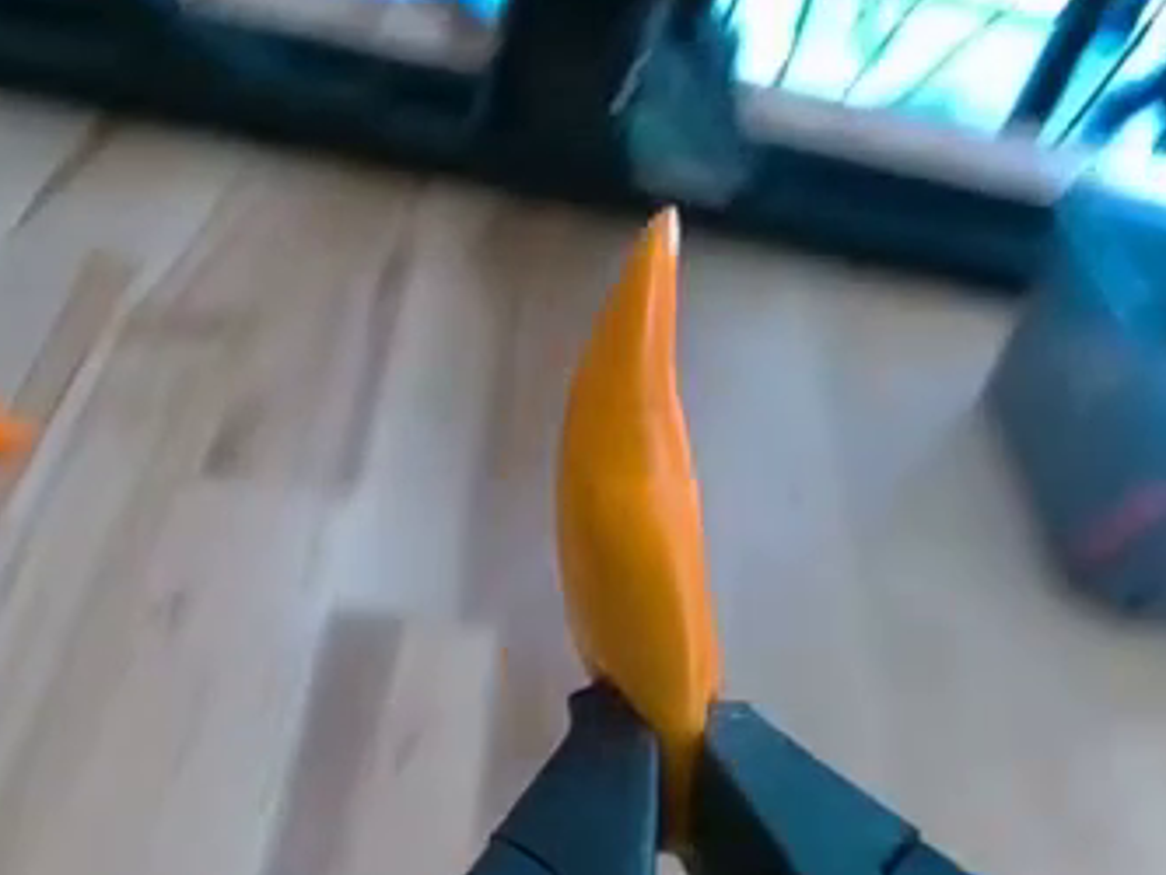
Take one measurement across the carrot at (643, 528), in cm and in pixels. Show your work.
Real size: about 1.3 cm
Edges: (558, 538), (697, 523)
Size in the image = sqrt((697 - 558)^2 + (538 - 523)^2) = 140 px
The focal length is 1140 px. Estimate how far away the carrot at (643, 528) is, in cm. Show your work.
Distance from the camera = focal length * real size / size in the image = 1140 * 1.3 / 140 = 10.6 cm
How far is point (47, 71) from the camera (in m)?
0.424
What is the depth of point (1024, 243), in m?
0.484
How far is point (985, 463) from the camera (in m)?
0.398
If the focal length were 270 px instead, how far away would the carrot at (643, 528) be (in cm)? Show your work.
Distance from the camera = focal length * real size / size in the image = 270 * 1.3 / 140 = 2.5 cm
